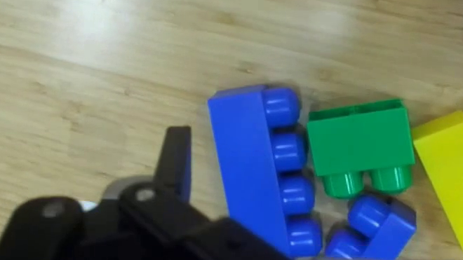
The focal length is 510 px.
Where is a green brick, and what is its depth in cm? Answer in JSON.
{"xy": [361, 140], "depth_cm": 32.4}
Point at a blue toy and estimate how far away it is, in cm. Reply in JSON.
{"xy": [261, 154], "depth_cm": 33.3}
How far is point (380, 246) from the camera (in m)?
0.33
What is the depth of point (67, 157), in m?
0.41
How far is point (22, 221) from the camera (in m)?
0.10
